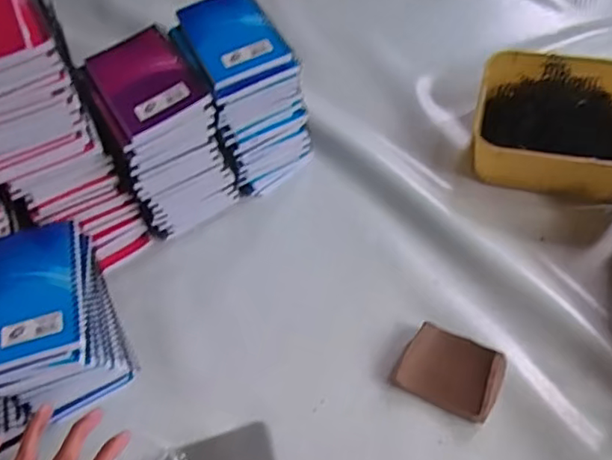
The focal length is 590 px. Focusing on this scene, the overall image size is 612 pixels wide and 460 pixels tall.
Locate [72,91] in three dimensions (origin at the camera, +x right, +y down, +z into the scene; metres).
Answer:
(-0.201, -0.119, 0.513)

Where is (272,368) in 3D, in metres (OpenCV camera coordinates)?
(-0.033, 0.136, 0.576)

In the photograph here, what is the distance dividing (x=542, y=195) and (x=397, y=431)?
1.044 ft

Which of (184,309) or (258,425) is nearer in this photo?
(258,425)

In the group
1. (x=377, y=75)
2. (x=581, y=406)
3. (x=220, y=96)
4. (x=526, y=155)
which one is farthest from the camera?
(x=377, y=75)

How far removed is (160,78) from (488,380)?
0.415m

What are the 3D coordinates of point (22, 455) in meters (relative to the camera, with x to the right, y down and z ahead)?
(-0.210, 0.167, 0.443)

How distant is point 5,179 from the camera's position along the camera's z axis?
535mm

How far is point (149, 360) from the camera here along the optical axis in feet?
1.934

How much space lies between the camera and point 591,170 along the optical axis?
1.999ft

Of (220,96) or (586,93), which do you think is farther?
(586,93)

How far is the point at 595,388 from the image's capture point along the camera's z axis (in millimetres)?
516

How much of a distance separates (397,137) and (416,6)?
0.287 metres

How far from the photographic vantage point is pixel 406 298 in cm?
59.7

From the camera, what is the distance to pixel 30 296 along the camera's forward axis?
1.714ft

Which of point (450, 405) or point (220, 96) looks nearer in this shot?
point (450, 405)

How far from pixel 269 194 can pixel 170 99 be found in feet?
0.607

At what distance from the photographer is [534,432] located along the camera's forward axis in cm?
50.5

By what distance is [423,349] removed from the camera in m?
0.544

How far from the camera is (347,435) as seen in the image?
533mm

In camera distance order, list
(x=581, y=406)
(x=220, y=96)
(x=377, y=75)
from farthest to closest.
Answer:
(x=377, y=75), (x=220, y=96), (x=581, y=406)

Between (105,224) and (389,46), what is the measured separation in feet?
1.580

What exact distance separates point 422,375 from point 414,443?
6.0 cm
